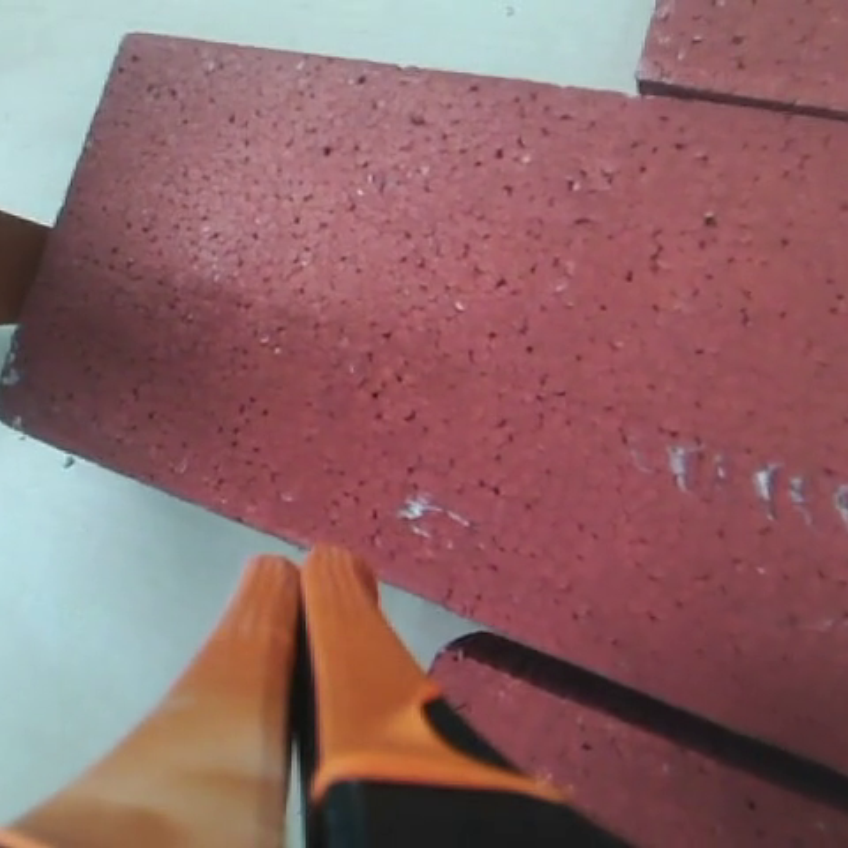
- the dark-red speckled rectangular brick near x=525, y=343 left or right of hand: right
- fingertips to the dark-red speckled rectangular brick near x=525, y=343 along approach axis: 7.1 centimetres
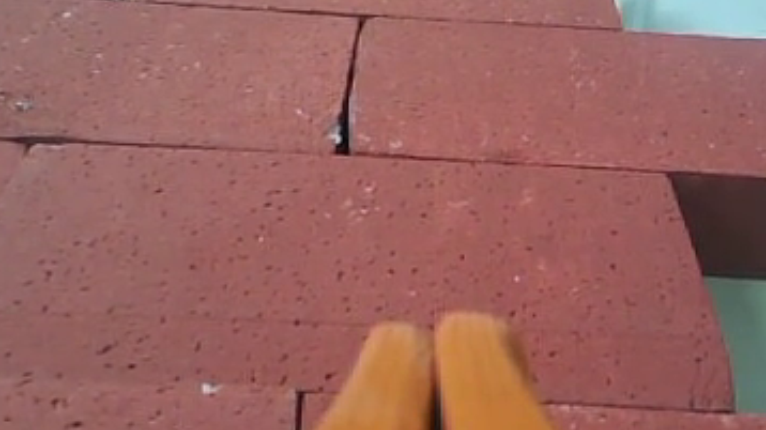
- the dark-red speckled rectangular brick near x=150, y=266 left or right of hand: left
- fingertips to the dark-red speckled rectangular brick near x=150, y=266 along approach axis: 19.7 centimetres
